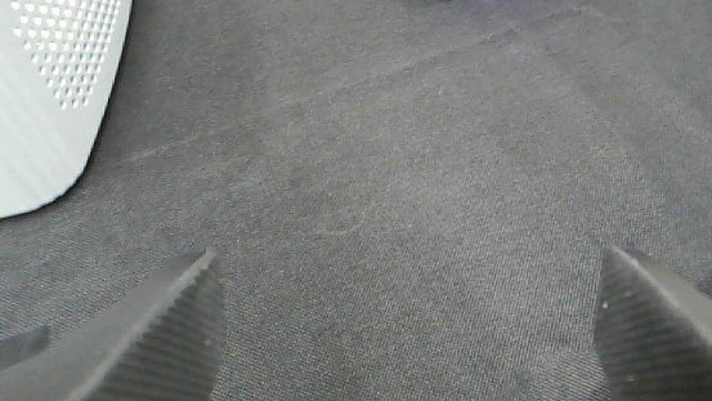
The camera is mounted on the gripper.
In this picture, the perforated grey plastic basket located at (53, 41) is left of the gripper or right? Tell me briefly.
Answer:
Going by the photo, left.
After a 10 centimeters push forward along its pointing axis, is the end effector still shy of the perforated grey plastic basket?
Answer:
Yes.
